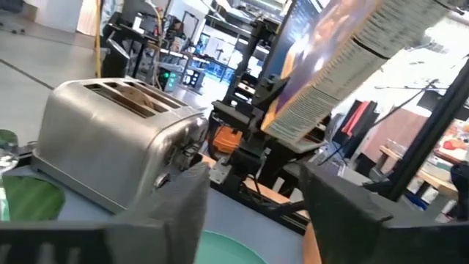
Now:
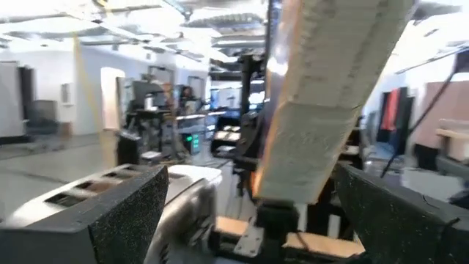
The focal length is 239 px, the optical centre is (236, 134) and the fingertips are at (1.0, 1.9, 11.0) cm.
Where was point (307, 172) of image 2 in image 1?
[299, 125]
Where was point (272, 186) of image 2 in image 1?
[276, 127]
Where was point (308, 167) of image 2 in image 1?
[302, 122]
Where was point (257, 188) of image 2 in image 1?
[265, 125]
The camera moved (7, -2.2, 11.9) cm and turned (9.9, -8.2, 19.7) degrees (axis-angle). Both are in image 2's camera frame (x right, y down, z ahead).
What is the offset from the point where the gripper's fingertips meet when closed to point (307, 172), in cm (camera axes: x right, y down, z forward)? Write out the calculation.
In image 1: (299, 125)
Lens distortion: small
Corrected for the turn = (299, 125) rotated by (-9.9, 8.2, -19.7) degrees = (337, 138)
Disparity in y = 138 - 172 = -34 px
Pixels from centre = 138 - 134 = 4 px
Depth = (focal length * move down - pixels from centre * move ahead) / disparity = (239 * (-2.2) - 4 * 11.9) / (-34) = (-525.8 - 47.6) / (-34) = -573.4 / (-34) = 16.9 cm
Right of the camera = (x - centre x) * depth / focal length = (307 - 236) * 16.9 / 239 = 5.0 cm
Down from the camera = (y - centre y) * depth / focal length = (172 - 134) * 16.9 / 239 = 2.7 cm
Offset = (right, down, depth) - fingertips = (5.0, 2.7, 16.9) - (1.0, 1.9, 11.0) = (4.0, 0.8, 5.9) cm
Would the fingertips close on that exact spot? no
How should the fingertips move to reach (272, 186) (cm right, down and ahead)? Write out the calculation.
In image 1: (276, 127)
Lens distortion: small
Corrected for the turn = (276, 127) rotated by (-9.9, 8.2, -19.7) degrees = (314, 149)
Disparity in x = 314 - 272 = 42 px
Pixels from centre = 314 - 236 = 78 px
Depth = (focal length * move right - pixels from centre * move ahead) / disparity = (239 * 7 - 78 * 11.9) / 42 = (1673 - 928.2) / 42 = 744.8 / 42 = 17.7 cm
Right of the camera = (x - centre x) * depth / focal length = (272 - 236) * 17.7 / 239 = 2.7 cm
Down from the camera = (y - centre y) * depth / focal length = (186 - 134) * 17.7 / 239 = 3.9 cm
Offset = (right, down, depth) - fingertips = (2.7, 3.9, 17.7) - (1.0, 1.9, 11.0) = (1.7, 2.0, 6.7) cm
Would the fingertips close on that exact spot? no
